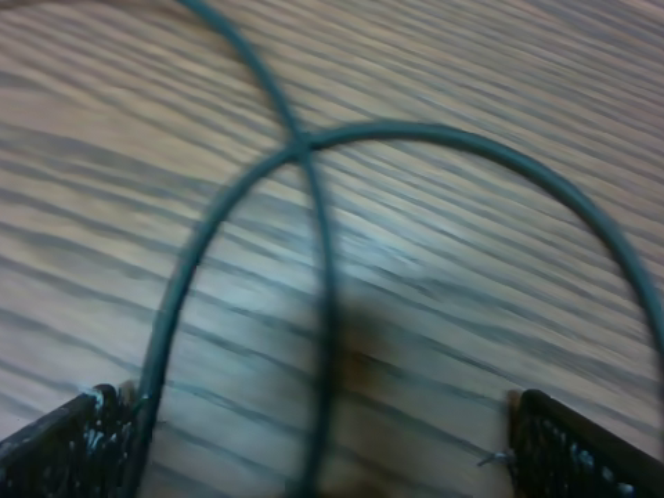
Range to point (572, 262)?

Its depth is about 10.9 cm.

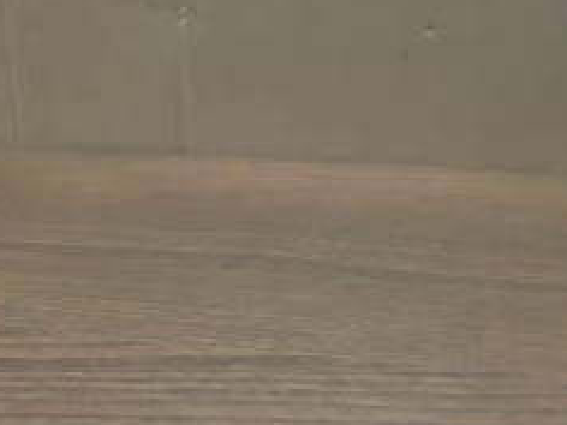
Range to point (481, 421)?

Its depth is about 37.0 cm.

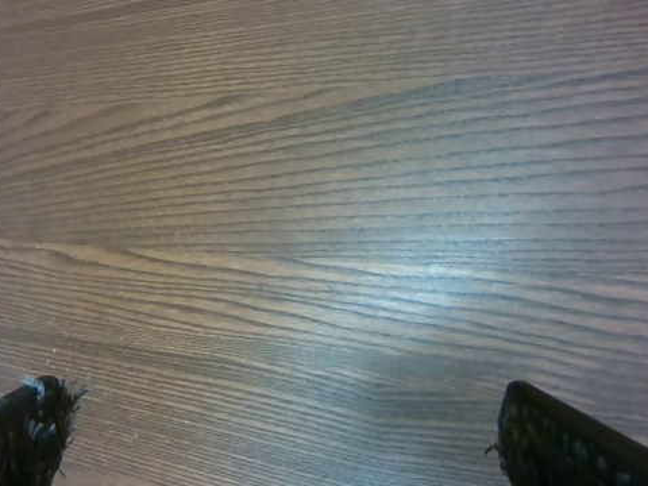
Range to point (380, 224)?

Its depth is about 28.2 cm.

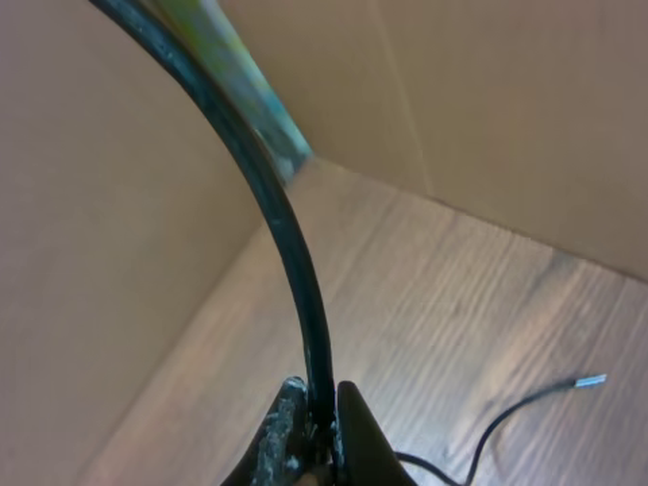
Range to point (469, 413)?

Its depth is about 45.3 cm.

